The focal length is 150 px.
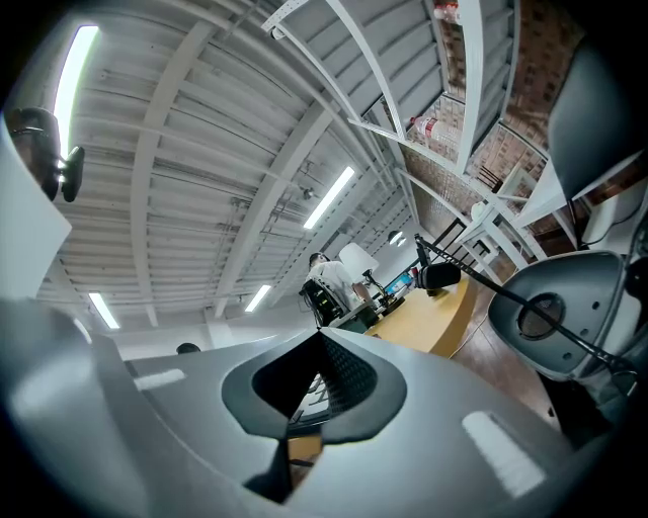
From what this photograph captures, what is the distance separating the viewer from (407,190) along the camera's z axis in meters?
3.457

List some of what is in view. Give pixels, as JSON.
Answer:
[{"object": "keyboard", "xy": [309, 398]}]

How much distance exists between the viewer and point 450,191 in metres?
1.966

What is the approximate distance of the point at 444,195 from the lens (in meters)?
2.207

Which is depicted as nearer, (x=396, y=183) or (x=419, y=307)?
(x=419, y=307)

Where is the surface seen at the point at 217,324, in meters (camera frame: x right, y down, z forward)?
(-2.823, 1.802, 3.409)

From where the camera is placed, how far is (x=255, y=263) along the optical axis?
336.8cm

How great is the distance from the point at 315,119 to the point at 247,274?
11.085 feet

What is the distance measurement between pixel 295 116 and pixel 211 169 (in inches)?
49.56

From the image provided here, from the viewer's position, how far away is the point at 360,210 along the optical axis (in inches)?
153.24

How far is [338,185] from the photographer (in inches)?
83.72

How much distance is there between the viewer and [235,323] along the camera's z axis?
3.835m

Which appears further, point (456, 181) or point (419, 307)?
point (456, 181)

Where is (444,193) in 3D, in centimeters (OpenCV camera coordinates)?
(212.7, -110.3, 216.4)

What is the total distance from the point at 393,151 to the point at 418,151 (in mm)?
2163

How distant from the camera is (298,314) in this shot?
5.112 metres

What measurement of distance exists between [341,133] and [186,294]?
4478mm

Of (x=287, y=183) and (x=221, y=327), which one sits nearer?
(x=287, y=183)
